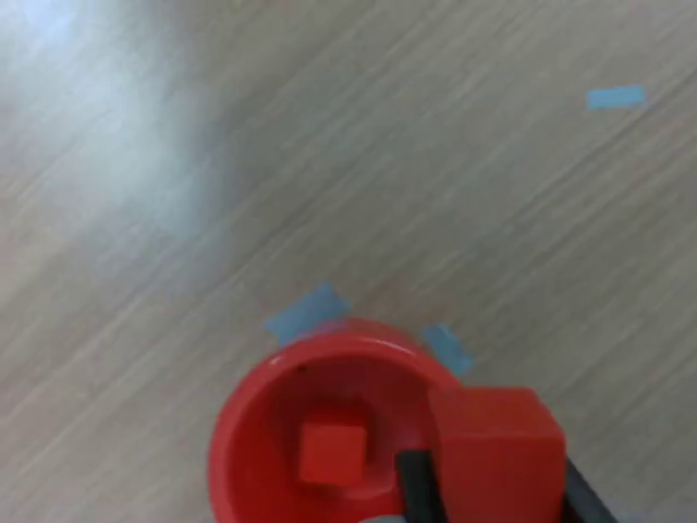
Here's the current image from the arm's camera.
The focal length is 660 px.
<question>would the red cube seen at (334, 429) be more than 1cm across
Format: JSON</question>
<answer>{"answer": true}</answer>
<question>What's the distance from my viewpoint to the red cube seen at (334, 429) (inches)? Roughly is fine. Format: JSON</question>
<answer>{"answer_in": 10}</answer>
